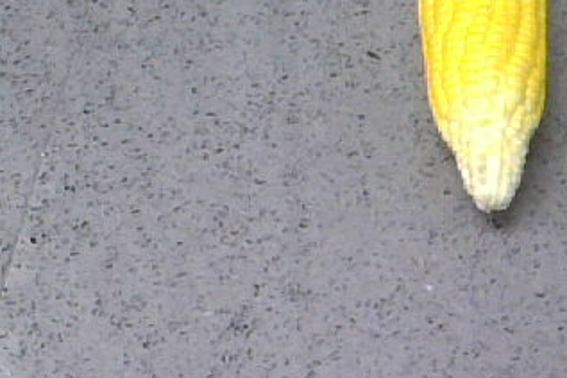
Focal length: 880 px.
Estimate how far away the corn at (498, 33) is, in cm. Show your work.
Actual size ≈ 4.6 cm
Edges: (421, 33), (548, 33)
Size in the image = 548 − 421 = 127 px
Depth = focal length × actual size ÷ size in the image = 880 × 4.6 ÷ 127 = 31.9 cm
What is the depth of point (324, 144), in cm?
34.0
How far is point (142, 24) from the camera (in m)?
0.373
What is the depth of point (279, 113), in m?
0.348
